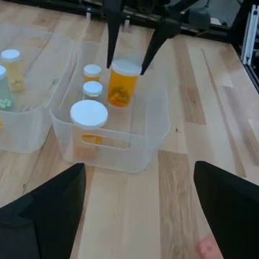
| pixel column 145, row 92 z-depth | 44.7 cm |
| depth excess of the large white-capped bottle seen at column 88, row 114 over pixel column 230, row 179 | 19.1 cm |
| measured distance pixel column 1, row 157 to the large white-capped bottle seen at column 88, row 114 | 13.0 cm |
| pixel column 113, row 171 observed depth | 31.1 cm |
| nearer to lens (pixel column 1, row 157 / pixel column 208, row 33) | pixel column 1, row 157 |
